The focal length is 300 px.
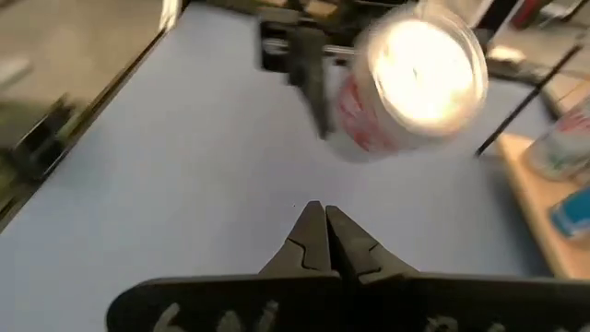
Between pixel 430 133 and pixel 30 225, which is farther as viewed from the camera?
pixel 30 225

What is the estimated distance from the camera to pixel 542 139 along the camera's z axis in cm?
37.4

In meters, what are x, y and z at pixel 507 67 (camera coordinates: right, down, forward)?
(0.451, -0.215, 0.638)

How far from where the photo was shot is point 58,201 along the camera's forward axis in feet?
0.935

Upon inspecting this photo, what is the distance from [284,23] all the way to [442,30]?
118 millimetres

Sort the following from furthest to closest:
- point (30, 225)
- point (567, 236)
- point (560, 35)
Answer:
point (560, 35)
point (567, 236)
point (30, 225)

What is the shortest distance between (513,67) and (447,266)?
1.807 feet

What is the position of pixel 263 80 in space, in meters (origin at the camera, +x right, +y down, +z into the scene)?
(-0.054, -0.135, 0.464)

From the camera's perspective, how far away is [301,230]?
0.268 ft

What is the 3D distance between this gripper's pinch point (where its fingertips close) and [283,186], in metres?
0.240

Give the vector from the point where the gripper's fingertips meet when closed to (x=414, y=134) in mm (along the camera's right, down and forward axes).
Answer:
(53, -37, 53)

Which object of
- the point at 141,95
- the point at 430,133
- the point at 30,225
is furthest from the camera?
the point at 141,95

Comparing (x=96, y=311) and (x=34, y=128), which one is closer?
(x=96, y=311)

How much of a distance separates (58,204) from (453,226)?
425mm

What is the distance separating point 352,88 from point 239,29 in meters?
0.437

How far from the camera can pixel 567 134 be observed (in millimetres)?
346

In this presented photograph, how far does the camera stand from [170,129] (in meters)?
0.367

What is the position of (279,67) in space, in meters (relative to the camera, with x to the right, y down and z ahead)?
(-0.016, -0.086, 0.257)

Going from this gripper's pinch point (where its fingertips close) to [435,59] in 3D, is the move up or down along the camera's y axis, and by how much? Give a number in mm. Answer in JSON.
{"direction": "up", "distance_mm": 82}

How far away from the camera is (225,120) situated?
15.57 inches

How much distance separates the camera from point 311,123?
0.424 meters

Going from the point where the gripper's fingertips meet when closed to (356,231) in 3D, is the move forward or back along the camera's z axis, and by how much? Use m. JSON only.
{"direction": "back", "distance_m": 0.027}

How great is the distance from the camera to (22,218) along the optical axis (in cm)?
26.9

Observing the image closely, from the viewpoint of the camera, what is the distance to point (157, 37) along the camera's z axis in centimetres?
48.5

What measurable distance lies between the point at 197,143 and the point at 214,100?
0.276 feet

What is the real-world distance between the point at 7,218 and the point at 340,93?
31.3 cm

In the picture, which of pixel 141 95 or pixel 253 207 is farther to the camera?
pixel 141 95
